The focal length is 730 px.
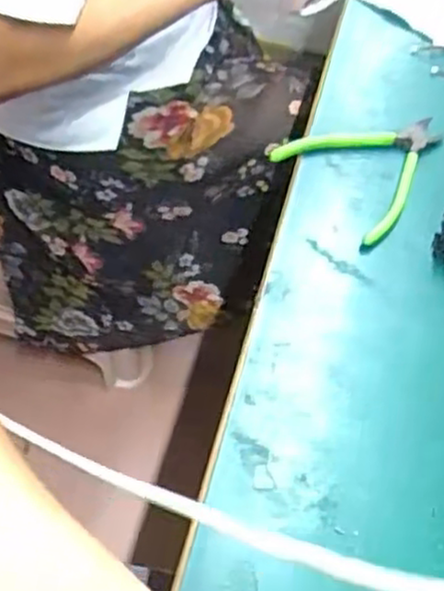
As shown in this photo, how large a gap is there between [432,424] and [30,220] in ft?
2.183

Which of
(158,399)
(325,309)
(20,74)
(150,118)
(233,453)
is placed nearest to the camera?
(233,453)

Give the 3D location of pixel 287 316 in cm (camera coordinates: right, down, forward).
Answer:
(4.5, 1.5, 50.9)

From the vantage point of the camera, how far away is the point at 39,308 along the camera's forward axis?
111.1cm

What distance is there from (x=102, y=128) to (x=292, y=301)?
400 millimetres

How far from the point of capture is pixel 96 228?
962 mm

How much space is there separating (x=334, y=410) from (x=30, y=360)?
844 millimetres

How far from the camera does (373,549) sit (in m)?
0.423

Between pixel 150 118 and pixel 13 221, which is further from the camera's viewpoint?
pixel 13 221

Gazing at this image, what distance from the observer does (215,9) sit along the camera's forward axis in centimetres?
88.2

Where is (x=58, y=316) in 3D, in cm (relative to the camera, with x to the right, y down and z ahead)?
(-24.7, 3.2, 111.9)

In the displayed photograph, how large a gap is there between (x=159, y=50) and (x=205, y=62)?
0.063 m

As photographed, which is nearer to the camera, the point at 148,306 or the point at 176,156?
the point at 176,156

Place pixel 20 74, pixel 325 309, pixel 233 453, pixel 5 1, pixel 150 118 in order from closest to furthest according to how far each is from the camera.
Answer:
pixel 233 453 → pixel 325 309 → pixel 5 1 → pixel 20 74 → pixel 150 118

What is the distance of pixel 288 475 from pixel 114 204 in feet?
1.806

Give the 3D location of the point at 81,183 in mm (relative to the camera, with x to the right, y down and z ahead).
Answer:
(-167, -132, 887)

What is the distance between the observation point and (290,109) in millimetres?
837

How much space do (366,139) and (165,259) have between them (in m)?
0.447

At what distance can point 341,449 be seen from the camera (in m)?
0.455

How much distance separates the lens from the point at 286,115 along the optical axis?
840 mm

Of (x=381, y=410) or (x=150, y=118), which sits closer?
(x=381, y=410)

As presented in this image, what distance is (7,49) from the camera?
61.5cm

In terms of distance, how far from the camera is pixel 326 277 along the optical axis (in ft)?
1.730
